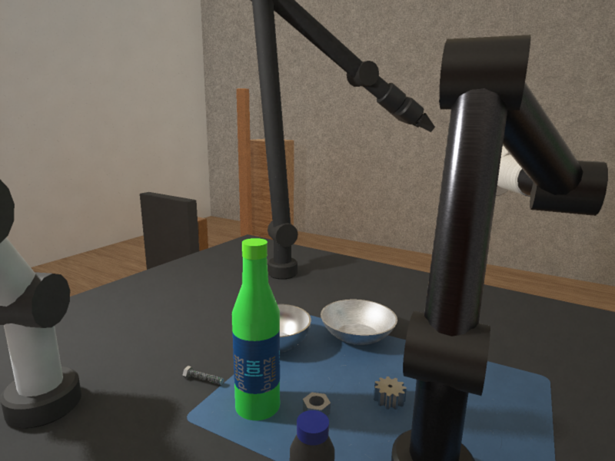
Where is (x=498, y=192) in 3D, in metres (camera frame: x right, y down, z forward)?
(0.308, -0.061, 0.670)

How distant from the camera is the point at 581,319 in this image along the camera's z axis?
0.818 metres

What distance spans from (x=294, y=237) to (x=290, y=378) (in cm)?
40.9

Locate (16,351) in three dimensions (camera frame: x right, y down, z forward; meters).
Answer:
(-0.352, 0.146, 0.502)

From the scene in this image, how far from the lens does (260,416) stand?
1.747 ft

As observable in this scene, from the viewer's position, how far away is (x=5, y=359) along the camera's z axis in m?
0.656

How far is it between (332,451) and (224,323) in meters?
0.433

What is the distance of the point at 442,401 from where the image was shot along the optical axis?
39.4cm

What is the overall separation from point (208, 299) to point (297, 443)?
53.7 centimetres

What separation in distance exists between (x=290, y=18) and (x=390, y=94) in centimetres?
29.8

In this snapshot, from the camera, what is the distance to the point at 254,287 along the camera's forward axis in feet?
1.635

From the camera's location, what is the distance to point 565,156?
18.05 inches

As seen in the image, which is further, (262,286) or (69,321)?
(69,321)

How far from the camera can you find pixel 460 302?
37.9 centimetres

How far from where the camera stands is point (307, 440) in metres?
0.373

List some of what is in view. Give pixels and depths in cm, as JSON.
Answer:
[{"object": "bowl", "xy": [358, 321], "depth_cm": 77.8}, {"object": "bolt", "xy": [201, 376], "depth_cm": 60.4}, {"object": "bottle", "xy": [256, 337], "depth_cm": 50.1}, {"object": "gear", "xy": [390, 393], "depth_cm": 55.8}]
